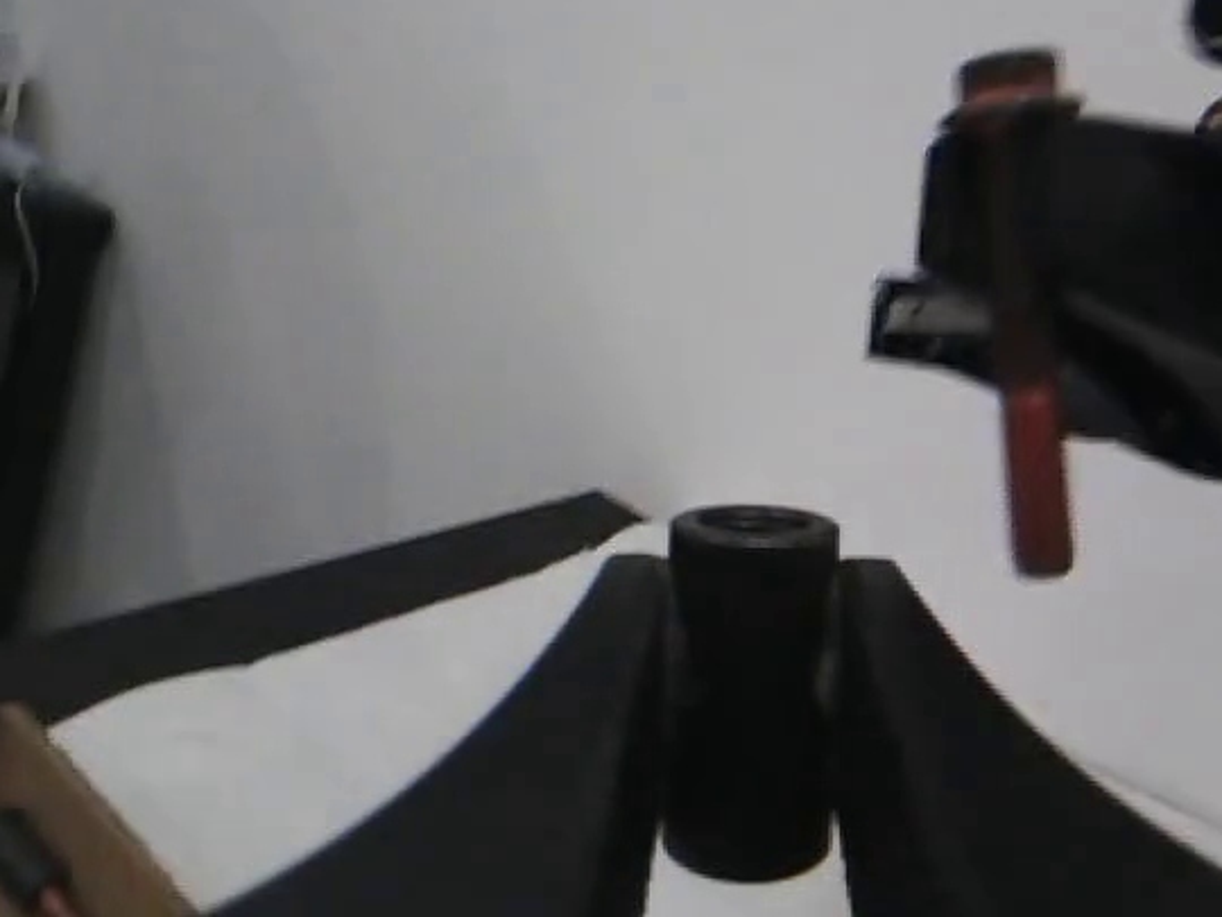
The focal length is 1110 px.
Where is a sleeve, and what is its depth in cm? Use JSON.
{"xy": [752, 691], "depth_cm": 10.1}
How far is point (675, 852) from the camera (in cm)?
10.4
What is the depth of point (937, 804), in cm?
7.3
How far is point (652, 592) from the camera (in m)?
0.10
